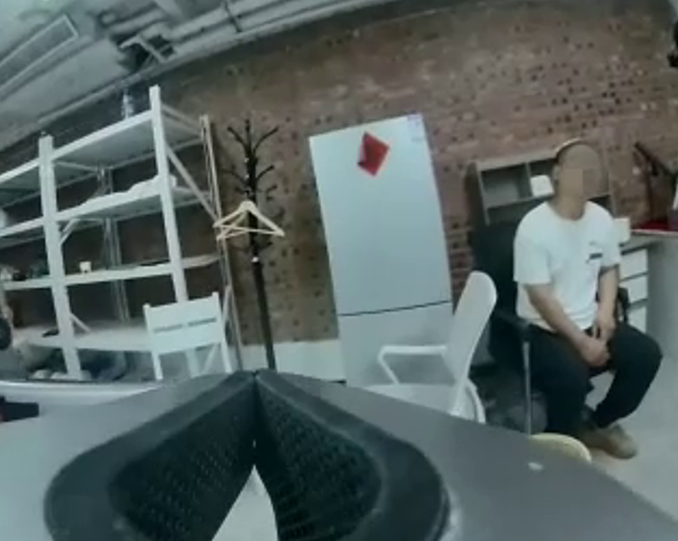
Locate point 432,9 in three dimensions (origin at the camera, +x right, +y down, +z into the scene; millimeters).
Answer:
(727, -1695, 1828)

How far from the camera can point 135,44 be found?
1689 millimetres

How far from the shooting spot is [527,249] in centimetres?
125.6

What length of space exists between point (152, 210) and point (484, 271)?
2.137 m

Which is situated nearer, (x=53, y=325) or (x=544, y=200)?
(x=544, y=200)

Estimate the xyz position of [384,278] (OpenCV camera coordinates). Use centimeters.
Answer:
(20.4, 3.5, 150.7)

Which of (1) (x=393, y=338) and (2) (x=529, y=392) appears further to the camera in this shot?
(1) (x=393, y=338)

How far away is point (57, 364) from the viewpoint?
2240 mm

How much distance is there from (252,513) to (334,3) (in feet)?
8.974

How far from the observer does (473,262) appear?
2.072 m

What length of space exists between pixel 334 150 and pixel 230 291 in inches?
47.55

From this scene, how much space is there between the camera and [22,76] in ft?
4.623

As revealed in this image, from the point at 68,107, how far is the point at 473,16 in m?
3.261

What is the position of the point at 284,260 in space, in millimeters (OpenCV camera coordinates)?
(-351, -60, 2150)

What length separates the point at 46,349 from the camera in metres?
2.323

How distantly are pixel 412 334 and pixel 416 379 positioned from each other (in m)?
0.204

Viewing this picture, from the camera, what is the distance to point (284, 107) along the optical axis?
1.995 metres

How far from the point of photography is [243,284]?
86.05 inches

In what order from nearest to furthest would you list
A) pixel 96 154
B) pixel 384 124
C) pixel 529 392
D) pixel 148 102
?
pixel 529 392 → pixel 384 124 → pixel 96 154 → pixel 148 102

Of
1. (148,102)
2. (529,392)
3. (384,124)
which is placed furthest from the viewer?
(148,102)

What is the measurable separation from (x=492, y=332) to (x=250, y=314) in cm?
147.6

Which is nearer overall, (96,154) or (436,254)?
(436,254)

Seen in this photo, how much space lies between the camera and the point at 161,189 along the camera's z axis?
1459 millimetres
